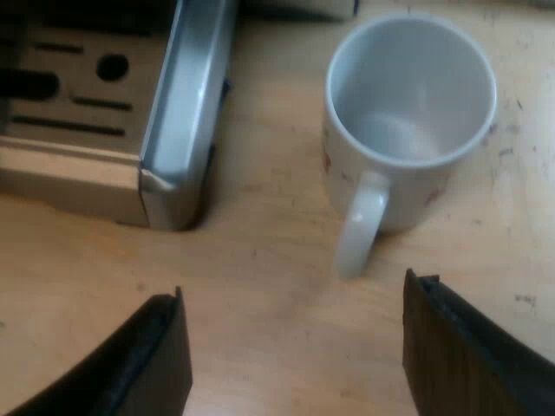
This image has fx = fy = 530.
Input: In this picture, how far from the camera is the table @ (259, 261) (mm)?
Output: 332
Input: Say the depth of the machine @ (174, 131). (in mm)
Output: 301
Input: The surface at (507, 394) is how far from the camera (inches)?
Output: 2.9
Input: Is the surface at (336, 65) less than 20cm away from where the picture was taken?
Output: no
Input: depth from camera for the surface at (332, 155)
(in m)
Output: 0.280
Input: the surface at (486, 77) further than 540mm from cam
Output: no
